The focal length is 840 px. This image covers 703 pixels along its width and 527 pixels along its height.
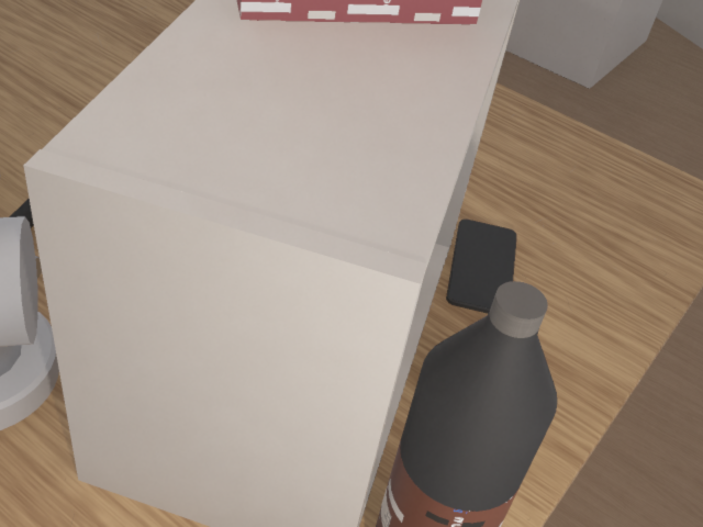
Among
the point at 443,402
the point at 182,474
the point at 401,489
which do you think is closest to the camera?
the point at 443,402

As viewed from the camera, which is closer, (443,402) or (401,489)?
(443,402)

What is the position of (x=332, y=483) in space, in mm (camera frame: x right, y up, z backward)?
(-14, -157, -595)

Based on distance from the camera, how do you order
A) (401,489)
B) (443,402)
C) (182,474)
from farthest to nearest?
(182,474) > (401,489) > (443,402)

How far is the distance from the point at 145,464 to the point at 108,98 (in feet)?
0.949

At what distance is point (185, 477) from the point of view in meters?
0.649

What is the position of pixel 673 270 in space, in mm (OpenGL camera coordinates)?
(384, -9, -1003)

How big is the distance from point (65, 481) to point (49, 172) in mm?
332

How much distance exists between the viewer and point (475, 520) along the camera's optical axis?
56.3 centimetres

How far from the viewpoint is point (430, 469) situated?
0.541 metres

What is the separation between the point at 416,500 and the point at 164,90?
1.059 ft

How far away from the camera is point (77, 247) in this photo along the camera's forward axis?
510 millimetres

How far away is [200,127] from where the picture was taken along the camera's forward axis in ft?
1.728

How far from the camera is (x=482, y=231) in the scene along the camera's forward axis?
998 millimetres

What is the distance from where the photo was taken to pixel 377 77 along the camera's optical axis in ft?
1.963

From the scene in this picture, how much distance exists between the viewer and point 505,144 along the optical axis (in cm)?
115.4

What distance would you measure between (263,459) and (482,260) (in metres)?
0.441

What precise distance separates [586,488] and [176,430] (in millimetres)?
1266

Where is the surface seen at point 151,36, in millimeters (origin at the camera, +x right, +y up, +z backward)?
(-298, 337, -1242)

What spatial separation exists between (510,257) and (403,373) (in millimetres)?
236

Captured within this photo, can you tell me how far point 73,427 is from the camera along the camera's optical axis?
0.650m
